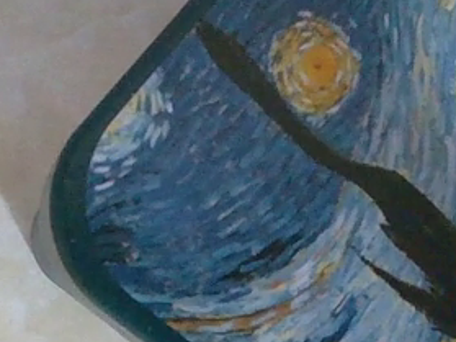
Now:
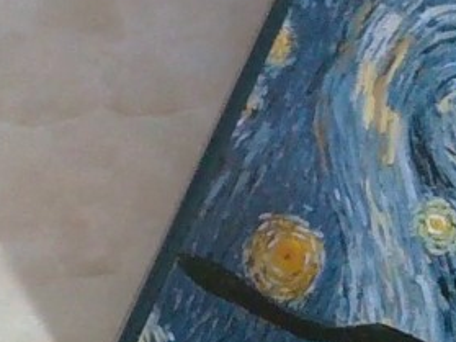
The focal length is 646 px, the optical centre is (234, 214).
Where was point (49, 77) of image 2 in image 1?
out of view
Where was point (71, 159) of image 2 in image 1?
hidden
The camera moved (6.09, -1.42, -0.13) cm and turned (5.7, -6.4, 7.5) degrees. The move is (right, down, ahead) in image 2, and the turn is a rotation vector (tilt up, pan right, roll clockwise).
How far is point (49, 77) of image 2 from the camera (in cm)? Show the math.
In image 1: out of view, so can't triangulate
Estimated depth ≈ 17.2 cm
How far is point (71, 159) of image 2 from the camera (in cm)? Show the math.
In image 1: hidden, so can't triangulate
Estimated depth ≈ 16.8 cm
